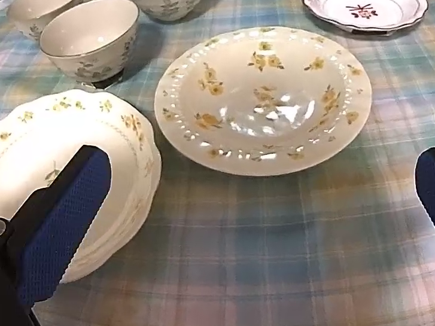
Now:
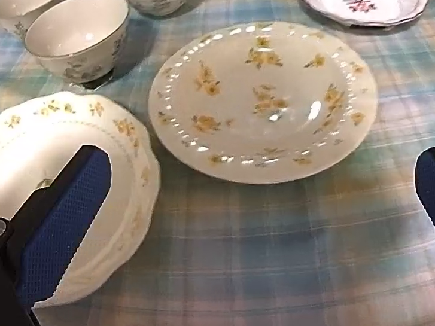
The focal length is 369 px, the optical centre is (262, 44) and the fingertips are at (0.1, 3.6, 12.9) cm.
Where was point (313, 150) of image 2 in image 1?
[307, 146]
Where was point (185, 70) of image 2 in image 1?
[190, 71]
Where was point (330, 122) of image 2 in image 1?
[326, 120]
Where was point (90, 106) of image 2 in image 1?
[100, 103]
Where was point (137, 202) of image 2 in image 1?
[138, 192]
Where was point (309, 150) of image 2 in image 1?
[303, 146]
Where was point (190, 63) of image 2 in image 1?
[195, 65]
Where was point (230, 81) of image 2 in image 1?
[232, 82]
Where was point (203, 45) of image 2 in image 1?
[208, 48]
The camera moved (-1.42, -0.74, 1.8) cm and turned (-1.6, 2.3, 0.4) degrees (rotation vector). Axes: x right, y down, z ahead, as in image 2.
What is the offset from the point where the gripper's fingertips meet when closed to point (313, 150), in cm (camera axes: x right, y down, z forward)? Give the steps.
Same point in image 1: (307, 146)
Lens distortion: small
Corrected for the turn = (307, 146) rotated by (1.6, -2.3, -0.4) degrees = (292, 134)
Disparity in x = 292 - 313 = -21 px
Pixels from centre = 292 - 262 = 30 px
Depth = (focal length * move right - pixels from centre * move ahead) / disparity = (369 * (-1.42) - 30 * 1.8) / (-21) = (-523.98 - 54) / (-21) = -577.98 / (-21) = 27.5 cm
Right of the camera: about 3.9 cm
Down from the camera: about 8.2 cm
Offset = (right, down, depth) - fingertips = (3.9, 8.2, 27.5) - (0.1, 3.6, 12.9) = (3.8, 4.6, 14.6) cm
If I closed now, would that point be between the fingertips? no
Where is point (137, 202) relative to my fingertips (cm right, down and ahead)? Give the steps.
Same point in image 1: (138, 192)
Lens distortion: too large to triangulate
Estimated depth: about 24.0 cm
Right of the camera: about -9.2 cm
Down from the camera: about 11.5 cm
Offset = (right, down, depth) - fingertips = (-9.2, 11.5, 24.0) - (0.1, 3.6, 12.9) = (-9.3, 7.9, 11.1) cm
If I closed now, would that point be between the fingertips? no
